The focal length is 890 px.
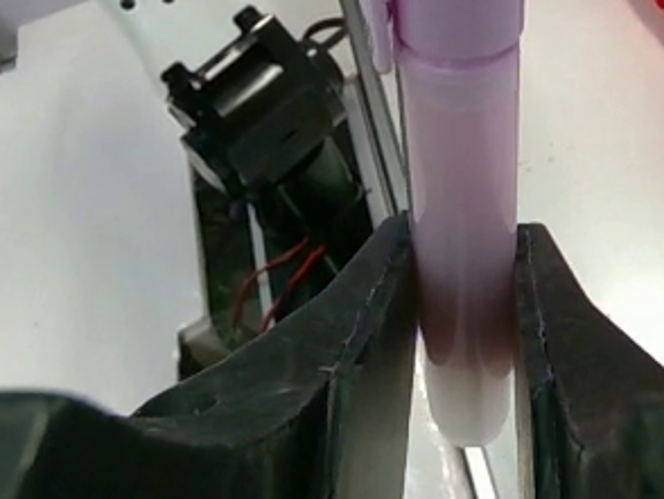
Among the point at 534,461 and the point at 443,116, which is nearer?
the point at 534,461

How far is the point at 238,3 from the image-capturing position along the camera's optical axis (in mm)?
458

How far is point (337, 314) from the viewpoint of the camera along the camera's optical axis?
0.340ft

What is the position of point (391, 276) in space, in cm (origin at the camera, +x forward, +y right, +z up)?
(11.8, 0.8, -0.3)

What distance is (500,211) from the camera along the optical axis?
0.116 metres

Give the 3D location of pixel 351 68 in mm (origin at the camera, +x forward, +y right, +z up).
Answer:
(636, 14, 130)

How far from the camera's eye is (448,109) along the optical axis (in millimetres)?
103

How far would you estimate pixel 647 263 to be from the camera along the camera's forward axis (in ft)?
1.577

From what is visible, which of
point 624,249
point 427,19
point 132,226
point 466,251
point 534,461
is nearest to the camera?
point 534,461

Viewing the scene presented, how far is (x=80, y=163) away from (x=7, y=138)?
0.080m

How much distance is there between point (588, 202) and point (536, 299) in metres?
0.430

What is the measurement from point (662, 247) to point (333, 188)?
19.6 cm

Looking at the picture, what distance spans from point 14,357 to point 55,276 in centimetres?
5.7

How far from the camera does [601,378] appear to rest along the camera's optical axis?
82 millimetres

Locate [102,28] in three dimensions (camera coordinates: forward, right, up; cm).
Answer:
(75.9, -18.7, 18.4)

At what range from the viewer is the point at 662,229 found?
0.487 meters

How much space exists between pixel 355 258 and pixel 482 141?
2.6cm

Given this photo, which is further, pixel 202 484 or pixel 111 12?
pixel 111 12

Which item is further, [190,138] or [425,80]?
[190,138]

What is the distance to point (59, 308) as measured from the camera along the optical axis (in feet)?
2.020

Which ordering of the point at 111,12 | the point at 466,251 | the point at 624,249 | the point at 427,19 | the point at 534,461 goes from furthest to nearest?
the point at 624,249, the point at 111,12, the point at 466,251, the point at 427,19, the point at 534,461

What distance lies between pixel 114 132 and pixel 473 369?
632 mm

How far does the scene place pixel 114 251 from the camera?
626 millimetres
